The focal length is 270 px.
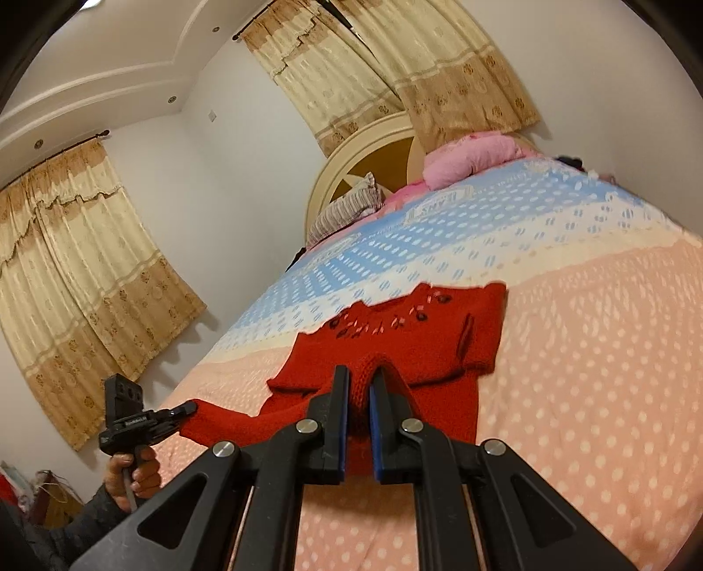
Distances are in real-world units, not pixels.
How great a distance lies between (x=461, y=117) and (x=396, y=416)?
187.2cm

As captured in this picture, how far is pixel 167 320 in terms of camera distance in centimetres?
163.2

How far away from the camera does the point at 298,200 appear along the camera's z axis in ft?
7.234

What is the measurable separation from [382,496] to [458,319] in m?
0.260

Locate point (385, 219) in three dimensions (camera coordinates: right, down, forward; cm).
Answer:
(15.3, -40.5, 128.5)

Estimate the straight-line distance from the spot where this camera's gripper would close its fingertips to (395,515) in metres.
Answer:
0.165

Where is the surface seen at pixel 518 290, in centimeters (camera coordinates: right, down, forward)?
(24.6, -1.8, 35.2)

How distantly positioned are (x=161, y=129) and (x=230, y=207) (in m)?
1.233

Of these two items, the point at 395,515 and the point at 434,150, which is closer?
the point at 395,515

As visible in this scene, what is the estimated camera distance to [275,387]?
1.541 ft

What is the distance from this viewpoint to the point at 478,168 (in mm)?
1115

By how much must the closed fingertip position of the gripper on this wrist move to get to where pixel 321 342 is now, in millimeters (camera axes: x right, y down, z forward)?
(-69, 48, 425)

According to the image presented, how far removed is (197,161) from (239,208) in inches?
28.17

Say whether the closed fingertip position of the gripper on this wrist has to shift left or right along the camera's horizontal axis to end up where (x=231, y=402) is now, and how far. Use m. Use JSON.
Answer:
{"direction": "left", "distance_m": 0.292}

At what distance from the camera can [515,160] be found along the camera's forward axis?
1.015m

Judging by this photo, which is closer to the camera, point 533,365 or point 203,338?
point 533,365

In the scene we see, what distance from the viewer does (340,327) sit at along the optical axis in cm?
57.3

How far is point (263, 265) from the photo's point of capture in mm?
2563

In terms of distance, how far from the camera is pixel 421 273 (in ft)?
1.917

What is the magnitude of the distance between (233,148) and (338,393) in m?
2.743

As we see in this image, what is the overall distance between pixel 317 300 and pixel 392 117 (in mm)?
1486

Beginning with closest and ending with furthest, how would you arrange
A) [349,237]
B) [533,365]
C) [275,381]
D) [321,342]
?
[533,365]
[275,381]
[321,342]
[349,237]

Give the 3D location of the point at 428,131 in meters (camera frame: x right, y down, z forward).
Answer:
(0.488, -1.125, 1.472)

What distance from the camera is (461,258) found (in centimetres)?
52.9

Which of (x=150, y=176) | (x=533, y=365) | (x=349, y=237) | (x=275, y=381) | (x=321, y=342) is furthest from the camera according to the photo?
(x=150, y=176)

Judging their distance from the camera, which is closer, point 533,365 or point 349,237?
point 533,365

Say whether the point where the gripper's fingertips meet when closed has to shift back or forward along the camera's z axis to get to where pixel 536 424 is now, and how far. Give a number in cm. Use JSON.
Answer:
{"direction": "forward", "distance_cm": 5.0}
